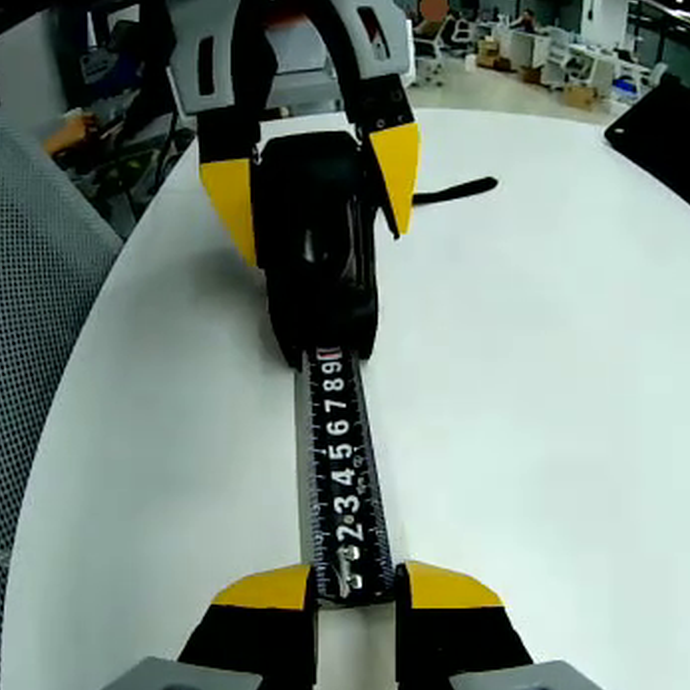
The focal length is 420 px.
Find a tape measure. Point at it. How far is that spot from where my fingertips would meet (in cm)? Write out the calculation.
Where the fingertips would meet: at (370, 548), depth ≈ 12.5 cm
Tape measure: at (350, 559), depth ≈ 11.4 cm
Forward = object depth - fingertip depth = 11.4 - 12.5 = -1.1 cm
Right of the fingertips ≈ -0.6 cm
Down from the fingertips ≈ -0.2 cm
Straight-line distance = √(forward² + right² + down²) = √((-1.1)² + (-0.6)² + (-0.2)²) = 1.3 cm
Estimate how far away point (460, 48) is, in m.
3.799
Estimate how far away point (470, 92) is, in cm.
307.9
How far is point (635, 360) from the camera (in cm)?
17.5
